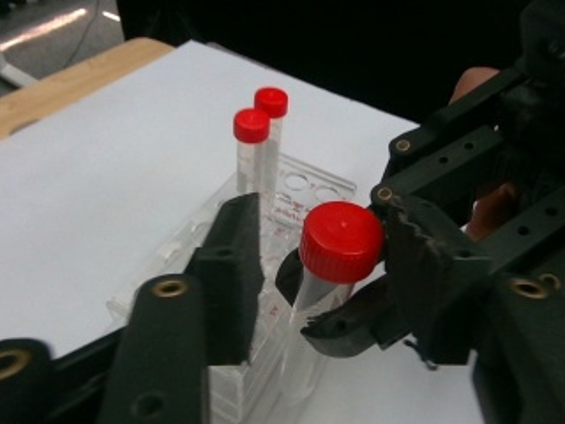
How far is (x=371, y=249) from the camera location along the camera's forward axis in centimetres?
9.5

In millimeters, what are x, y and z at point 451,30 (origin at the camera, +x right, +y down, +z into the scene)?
(360, -387, 809)

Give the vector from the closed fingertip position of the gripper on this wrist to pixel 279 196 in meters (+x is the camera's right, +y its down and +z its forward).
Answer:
(-0.013, -0.018, 0.145)

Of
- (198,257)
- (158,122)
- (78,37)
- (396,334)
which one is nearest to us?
(198,257)

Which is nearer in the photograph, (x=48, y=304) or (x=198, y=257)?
(x=198, y=257)

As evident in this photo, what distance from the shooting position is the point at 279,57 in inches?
46.45

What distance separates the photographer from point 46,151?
0.369 metres

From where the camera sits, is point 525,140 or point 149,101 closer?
point 525,140

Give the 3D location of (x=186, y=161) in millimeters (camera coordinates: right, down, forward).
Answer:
(-94, -49, 377)

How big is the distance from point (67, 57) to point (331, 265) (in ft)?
6.410

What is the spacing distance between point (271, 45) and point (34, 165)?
0.967m

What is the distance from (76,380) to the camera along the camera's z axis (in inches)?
2.66

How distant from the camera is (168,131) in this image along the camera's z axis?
0.405 meters

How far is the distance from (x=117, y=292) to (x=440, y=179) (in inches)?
9.15

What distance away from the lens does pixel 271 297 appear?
20.5 cm

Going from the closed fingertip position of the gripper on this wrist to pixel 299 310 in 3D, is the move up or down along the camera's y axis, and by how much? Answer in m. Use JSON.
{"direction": "down", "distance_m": 0.022}

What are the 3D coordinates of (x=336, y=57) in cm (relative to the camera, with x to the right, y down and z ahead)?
(14.6, -41.8, 103.5)

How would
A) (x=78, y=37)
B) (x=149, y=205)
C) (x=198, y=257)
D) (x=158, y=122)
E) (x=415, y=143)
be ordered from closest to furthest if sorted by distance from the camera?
1. (x=198, y=257)
2. (x=415, y=143)
3. (x=149, y=205)
4. (x=158, y=122)
5. (x=78, y=37)

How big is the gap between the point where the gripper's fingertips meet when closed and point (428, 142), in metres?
0.065

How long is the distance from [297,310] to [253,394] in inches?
5.82

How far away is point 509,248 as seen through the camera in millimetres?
108

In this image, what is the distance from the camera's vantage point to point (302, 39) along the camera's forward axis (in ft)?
3.553

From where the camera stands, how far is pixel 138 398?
50mm

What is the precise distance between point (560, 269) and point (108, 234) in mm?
299

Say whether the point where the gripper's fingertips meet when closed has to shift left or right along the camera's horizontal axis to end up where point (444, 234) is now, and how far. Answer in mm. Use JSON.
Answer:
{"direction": "right", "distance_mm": 21}

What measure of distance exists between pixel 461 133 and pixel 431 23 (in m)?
0.815

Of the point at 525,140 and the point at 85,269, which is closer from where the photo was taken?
the point at 525,140
